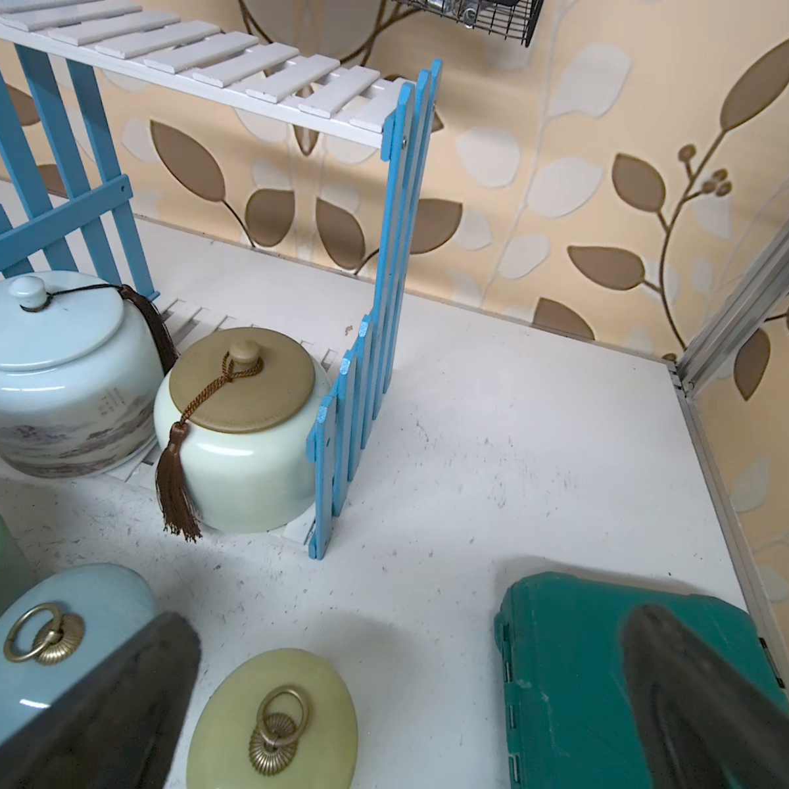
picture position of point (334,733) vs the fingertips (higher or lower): Lower
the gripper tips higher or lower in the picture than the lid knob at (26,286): Lower
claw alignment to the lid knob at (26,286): Left by 25.1 centimetres, up by 1.2 centimetres
